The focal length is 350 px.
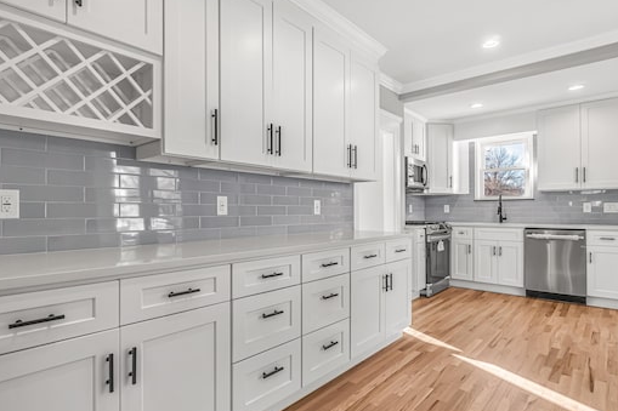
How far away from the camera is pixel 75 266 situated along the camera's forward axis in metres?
1.25

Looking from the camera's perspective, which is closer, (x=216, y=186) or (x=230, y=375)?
(x=230, y=375)

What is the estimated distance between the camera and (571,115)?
14.3ft

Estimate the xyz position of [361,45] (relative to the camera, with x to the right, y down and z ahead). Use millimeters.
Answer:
(469, -1433, 3095)

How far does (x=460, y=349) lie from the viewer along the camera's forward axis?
2.82 meters

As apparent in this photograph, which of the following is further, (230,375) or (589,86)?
(589,86)

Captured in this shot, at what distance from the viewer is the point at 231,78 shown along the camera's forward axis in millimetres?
2032

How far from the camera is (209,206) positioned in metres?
2.24

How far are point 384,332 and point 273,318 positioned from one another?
1241 millimetres

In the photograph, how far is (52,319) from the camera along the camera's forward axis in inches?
44.6

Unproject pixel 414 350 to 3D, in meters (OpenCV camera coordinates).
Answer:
(0.86, 1.18, 2.80)

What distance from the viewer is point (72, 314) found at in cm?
118

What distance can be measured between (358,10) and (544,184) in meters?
3.55

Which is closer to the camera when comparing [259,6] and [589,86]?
[259,6]

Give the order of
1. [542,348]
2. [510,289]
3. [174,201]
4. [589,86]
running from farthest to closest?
1. [510,289]
2. [589,86]
3. [542,348]
4. [174,201]

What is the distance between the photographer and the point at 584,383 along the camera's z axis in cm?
225

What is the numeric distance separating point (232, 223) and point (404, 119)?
311 cm

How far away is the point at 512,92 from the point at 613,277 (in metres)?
2.40

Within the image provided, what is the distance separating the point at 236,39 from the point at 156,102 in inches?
26.1

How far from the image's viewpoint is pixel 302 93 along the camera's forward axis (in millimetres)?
2487

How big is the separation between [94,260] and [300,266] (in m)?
1.01

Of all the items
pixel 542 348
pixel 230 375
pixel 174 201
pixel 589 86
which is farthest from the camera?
pixel 589 86

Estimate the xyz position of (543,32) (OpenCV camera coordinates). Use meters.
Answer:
(2.05, -1.52, 2.99)
